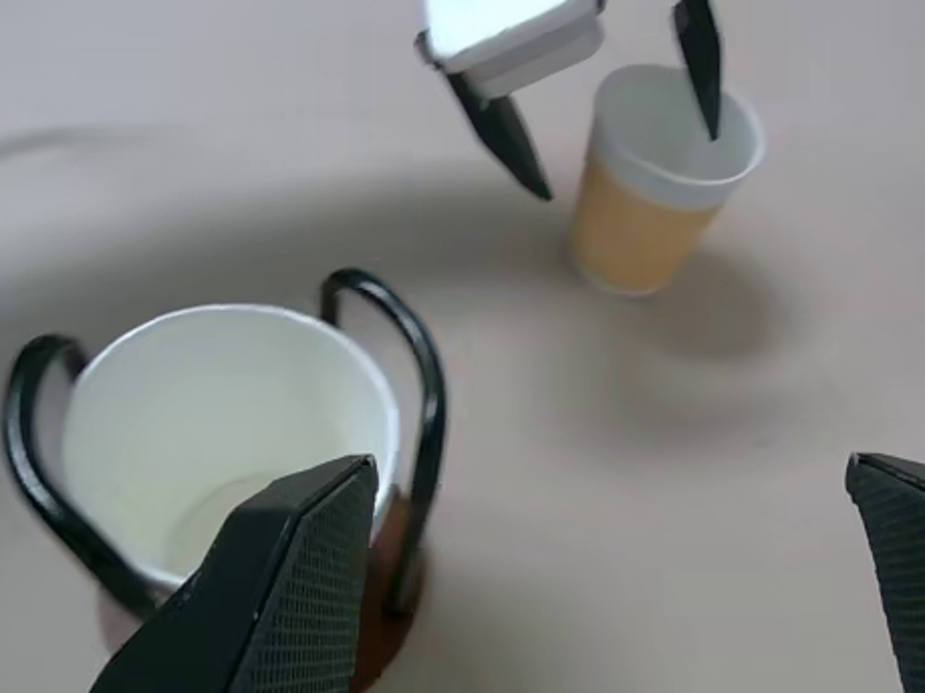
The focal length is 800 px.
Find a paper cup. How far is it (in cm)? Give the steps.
Pixel: (659, 180)
Edge pixels: (586, 169), (729, 196)
Apparent size = √((729 - 586)² + (196 - 169)²) = 146 px
Actual size ≈ 6.0 cm
Distance from the camera = focal length × actual size / apparent size = 800 × 6.0 / 146 = 32.9 cm
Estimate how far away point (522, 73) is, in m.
0.232
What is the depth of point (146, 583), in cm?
15.6
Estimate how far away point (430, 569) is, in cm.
29.2
